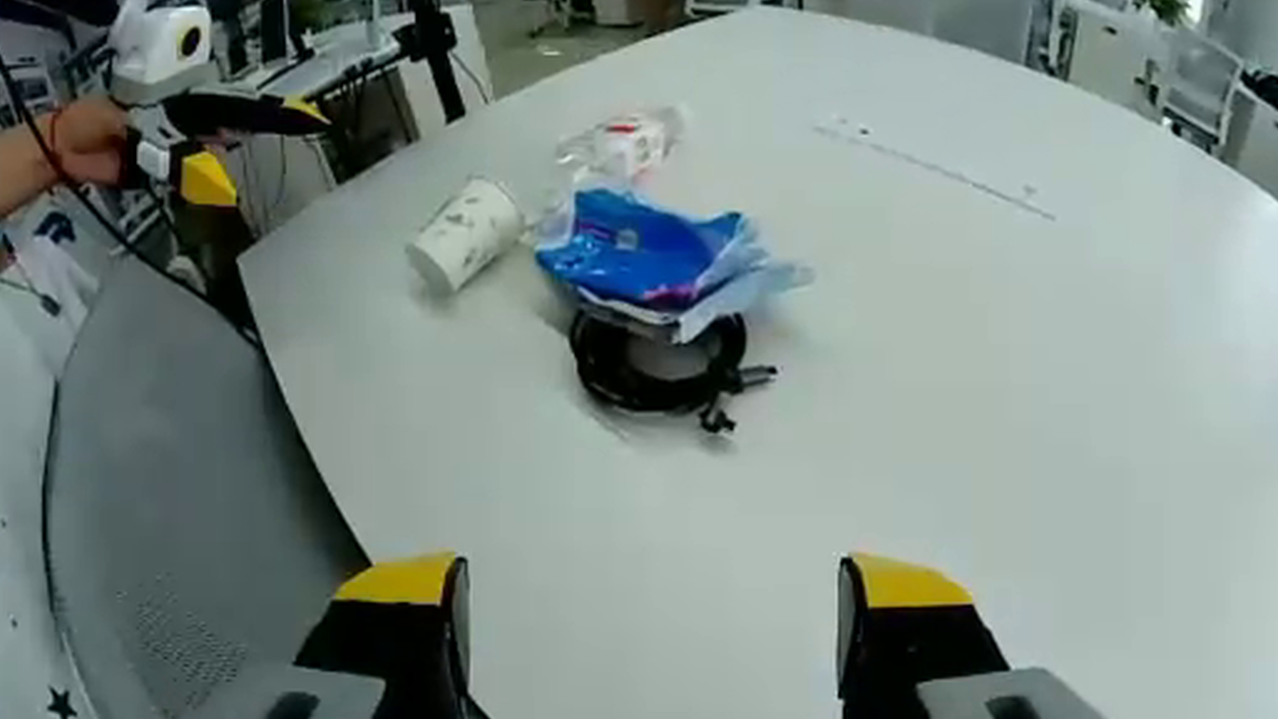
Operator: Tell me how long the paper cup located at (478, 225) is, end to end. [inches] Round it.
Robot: 4 inches
